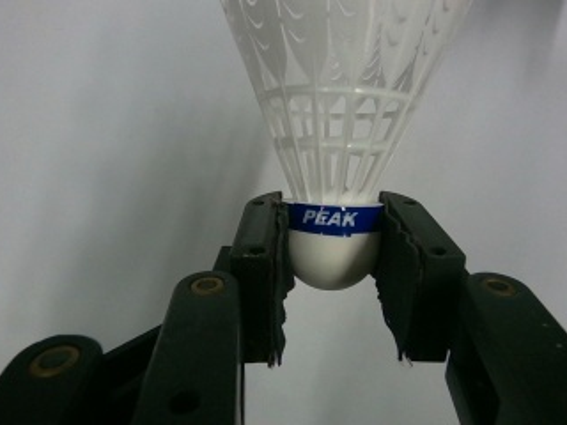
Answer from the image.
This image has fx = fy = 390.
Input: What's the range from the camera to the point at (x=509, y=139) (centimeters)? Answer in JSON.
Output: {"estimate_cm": 21.8}
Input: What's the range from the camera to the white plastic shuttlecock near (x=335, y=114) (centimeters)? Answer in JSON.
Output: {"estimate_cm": 6.9}
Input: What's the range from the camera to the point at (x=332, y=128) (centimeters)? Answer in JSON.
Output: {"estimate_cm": 7.1}
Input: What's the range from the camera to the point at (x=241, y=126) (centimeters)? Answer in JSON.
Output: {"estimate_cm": 20.9}
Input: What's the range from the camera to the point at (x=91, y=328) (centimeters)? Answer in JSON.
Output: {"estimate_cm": 19.8}
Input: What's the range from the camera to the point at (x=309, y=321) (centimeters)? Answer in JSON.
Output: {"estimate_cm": 20.5}
